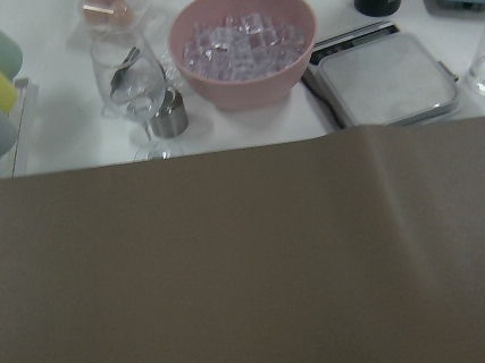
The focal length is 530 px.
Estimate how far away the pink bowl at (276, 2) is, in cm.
60.5
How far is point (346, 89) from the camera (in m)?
0.581
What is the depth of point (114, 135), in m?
0.646
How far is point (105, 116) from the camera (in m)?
0.658
